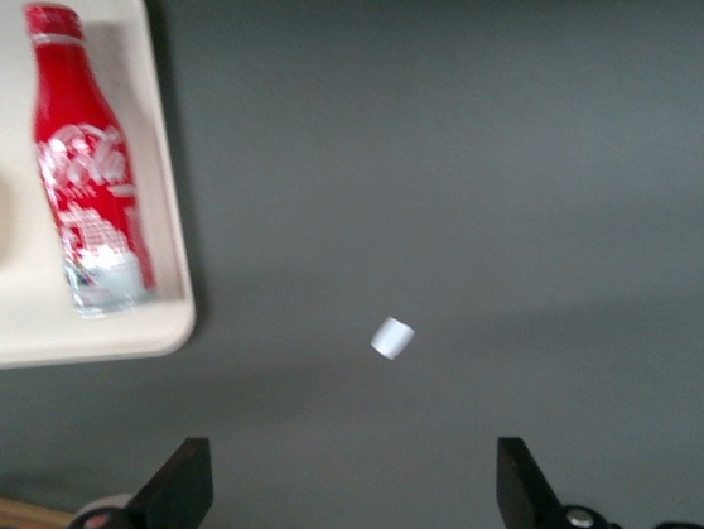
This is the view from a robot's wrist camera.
The real-world length of the bottle seen at (83, 155) comes to approximately 19 cm.
In this image, the depth of the tray seen at (27, 322) is roughly 36 cm.
